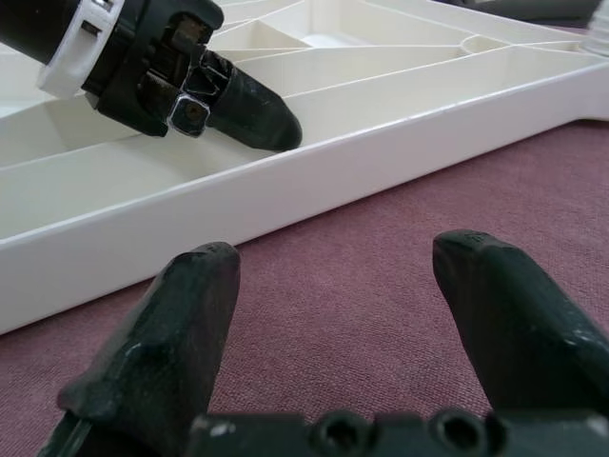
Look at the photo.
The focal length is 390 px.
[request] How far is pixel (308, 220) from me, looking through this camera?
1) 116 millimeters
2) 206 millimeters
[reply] 2)
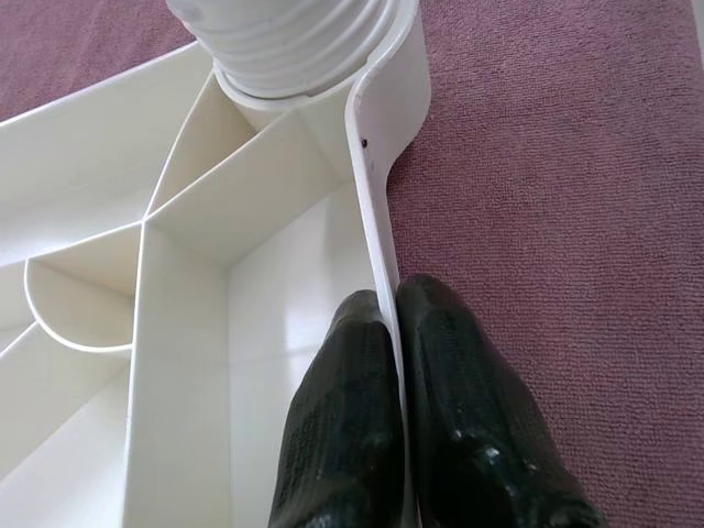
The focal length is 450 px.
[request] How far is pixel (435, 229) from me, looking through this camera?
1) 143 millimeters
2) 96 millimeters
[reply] 1)
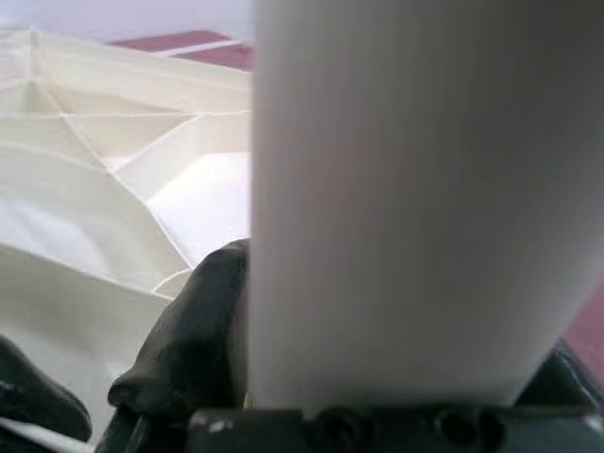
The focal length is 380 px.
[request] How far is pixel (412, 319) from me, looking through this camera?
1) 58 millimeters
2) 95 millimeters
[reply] 1)
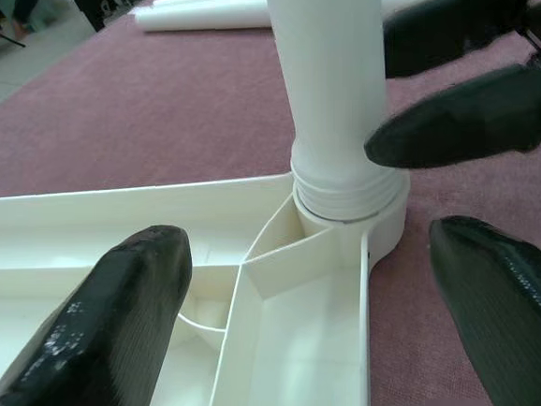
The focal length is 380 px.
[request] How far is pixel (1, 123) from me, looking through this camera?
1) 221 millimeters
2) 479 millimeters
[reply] 2)
